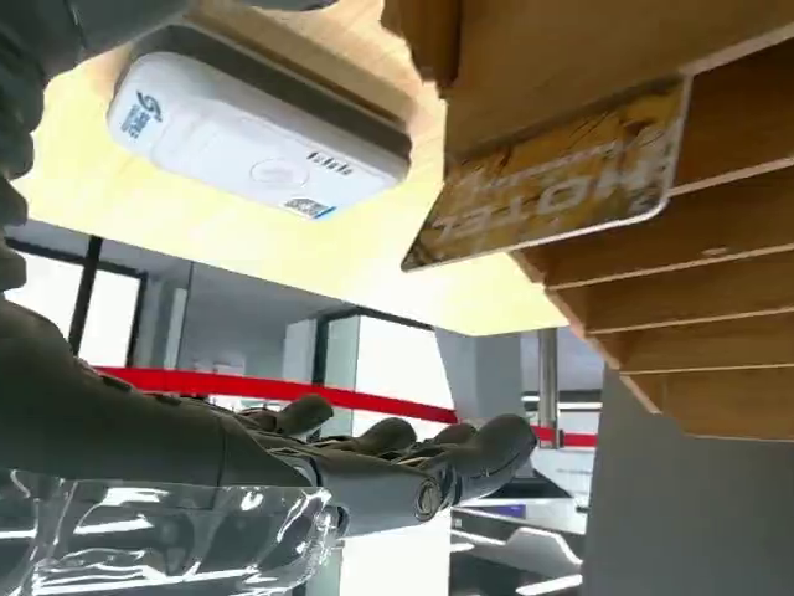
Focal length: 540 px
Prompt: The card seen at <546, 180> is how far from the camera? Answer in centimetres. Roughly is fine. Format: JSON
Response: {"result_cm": 10}

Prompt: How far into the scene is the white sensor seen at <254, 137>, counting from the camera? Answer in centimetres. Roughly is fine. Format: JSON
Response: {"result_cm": 23}

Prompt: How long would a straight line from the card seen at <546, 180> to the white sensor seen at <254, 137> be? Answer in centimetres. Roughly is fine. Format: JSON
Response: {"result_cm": 16}

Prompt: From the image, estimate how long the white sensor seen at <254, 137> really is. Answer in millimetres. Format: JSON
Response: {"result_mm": 123}

